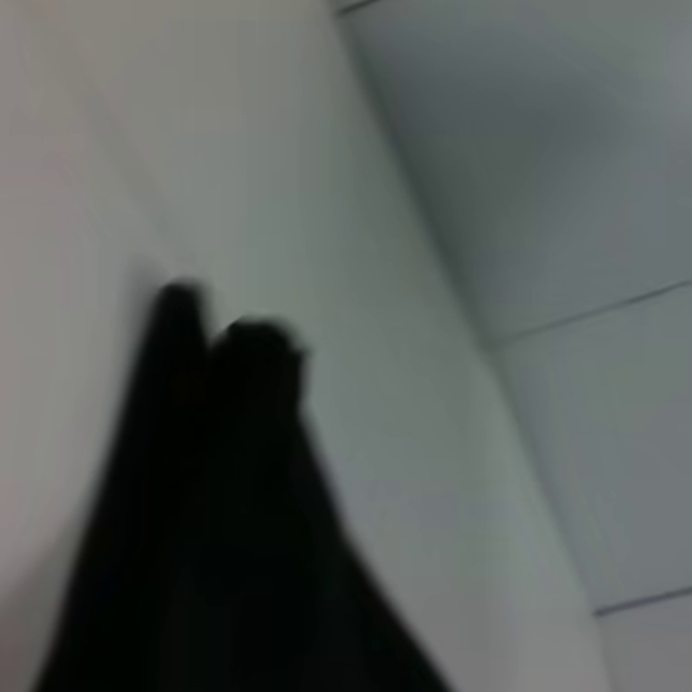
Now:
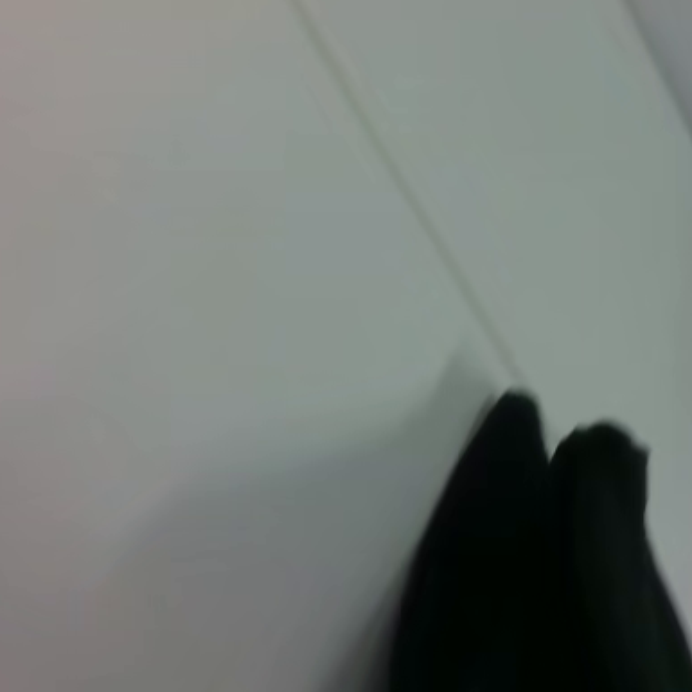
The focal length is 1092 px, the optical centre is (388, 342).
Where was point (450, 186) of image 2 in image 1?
out of view
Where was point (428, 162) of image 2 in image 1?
out of view
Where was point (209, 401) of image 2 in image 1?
out of view
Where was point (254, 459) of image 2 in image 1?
out of view
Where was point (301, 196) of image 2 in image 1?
out of view
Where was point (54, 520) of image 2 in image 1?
out of view
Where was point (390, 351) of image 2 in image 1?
out of view
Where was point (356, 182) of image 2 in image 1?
out of view
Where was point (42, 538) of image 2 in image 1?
out of view
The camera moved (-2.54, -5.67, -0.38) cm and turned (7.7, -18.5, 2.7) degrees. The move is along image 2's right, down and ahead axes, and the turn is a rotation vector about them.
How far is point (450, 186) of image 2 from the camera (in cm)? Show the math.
Same point in image 1: out of view, so can't triangulate
Estimated depth ≈ 39.5 cm
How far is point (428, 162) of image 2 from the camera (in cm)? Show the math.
Same point in image 1: out of view, so can't triangulate
Estimated depth ≈ 38.6 cm
